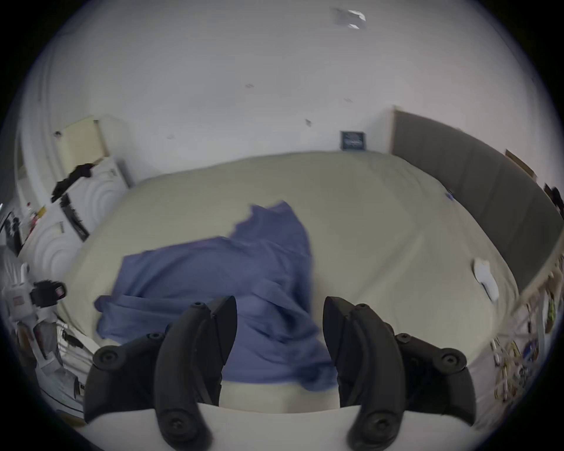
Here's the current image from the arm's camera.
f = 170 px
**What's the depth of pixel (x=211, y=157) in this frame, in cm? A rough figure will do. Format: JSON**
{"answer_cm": 106}

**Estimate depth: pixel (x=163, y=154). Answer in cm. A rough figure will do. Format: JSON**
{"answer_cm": 101}

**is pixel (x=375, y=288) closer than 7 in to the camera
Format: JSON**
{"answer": false}

